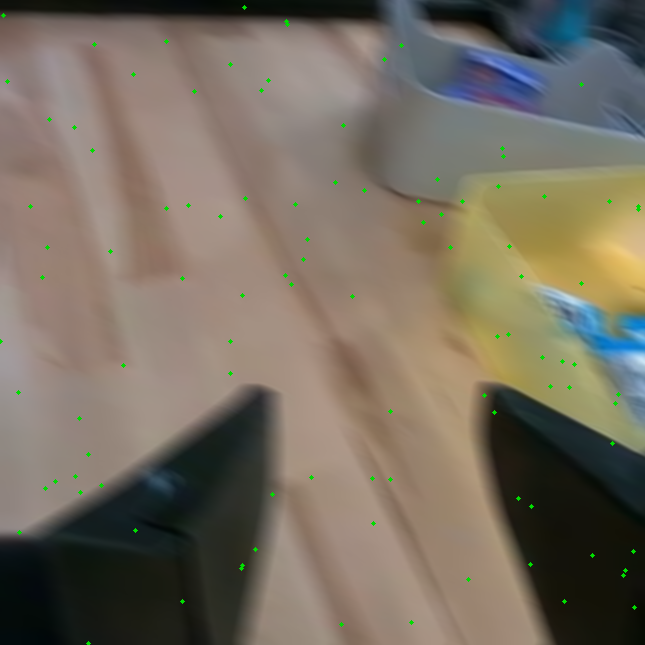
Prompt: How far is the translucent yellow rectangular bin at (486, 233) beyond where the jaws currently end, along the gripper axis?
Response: 204 millimeters

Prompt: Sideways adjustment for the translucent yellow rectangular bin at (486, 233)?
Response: 66 millimeters right

